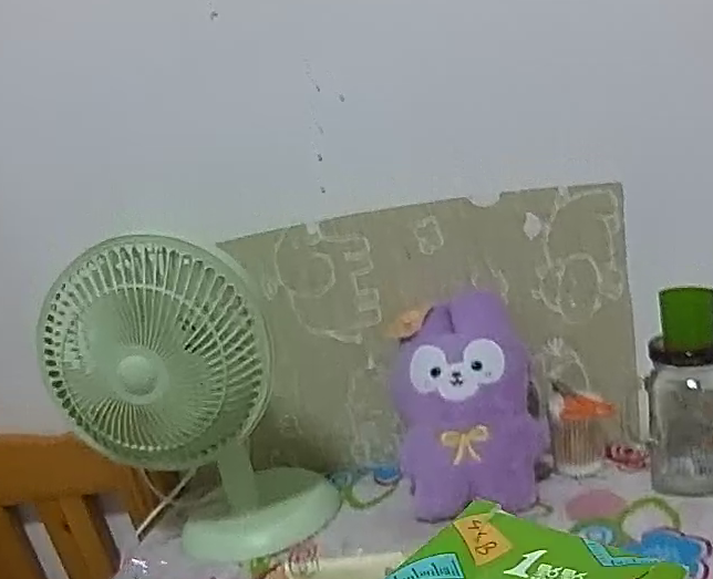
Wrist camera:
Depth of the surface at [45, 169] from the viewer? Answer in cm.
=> 79.7
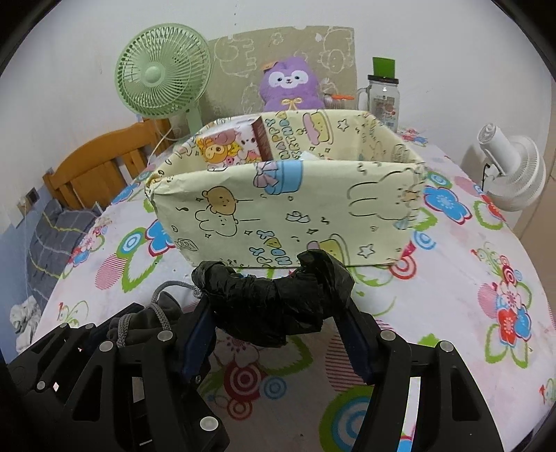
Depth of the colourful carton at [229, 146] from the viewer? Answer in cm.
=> 14.6
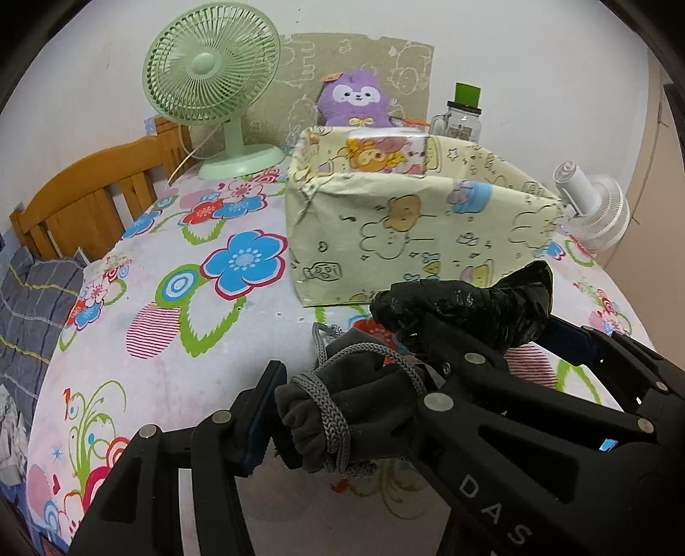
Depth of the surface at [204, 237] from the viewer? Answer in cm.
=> 26.1
